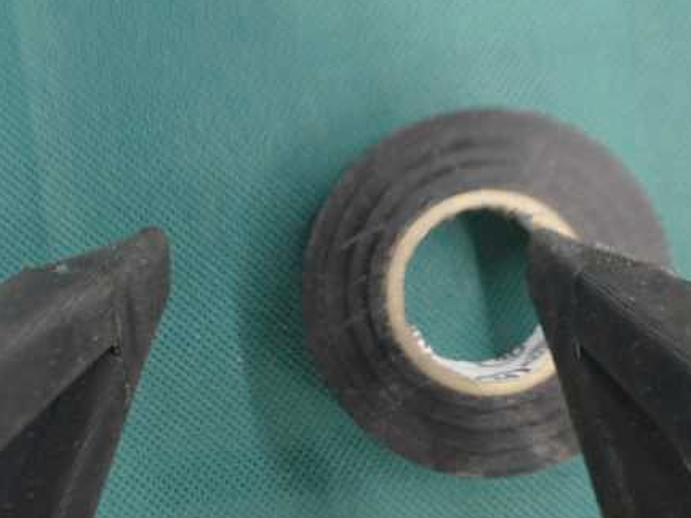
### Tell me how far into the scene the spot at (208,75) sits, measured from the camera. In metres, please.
0.197 m.

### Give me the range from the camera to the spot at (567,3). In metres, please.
0.201 m.

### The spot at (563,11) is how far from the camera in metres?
0.201 m.

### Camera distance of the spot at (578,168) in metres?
0.184 m.

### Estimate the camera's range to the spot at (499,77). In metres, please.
0.201 m.

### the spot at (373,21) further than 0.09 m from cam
Yes.

